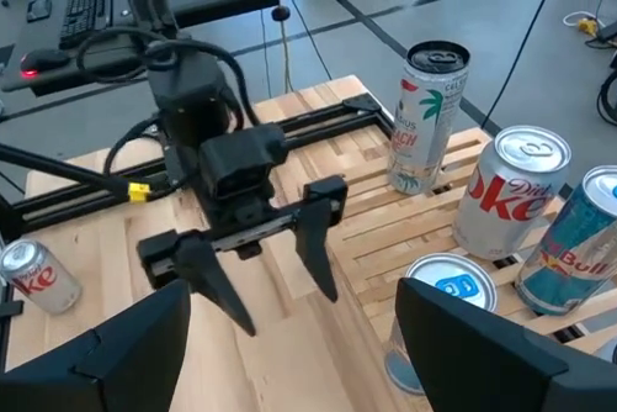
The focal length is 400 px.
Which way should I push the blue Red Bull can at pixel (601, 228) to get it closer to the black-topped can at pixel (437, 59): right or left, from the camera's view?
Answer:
Left.
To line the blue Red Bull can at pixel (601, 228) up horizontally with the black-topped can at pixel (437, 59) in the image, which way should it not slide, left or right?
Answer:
Right.
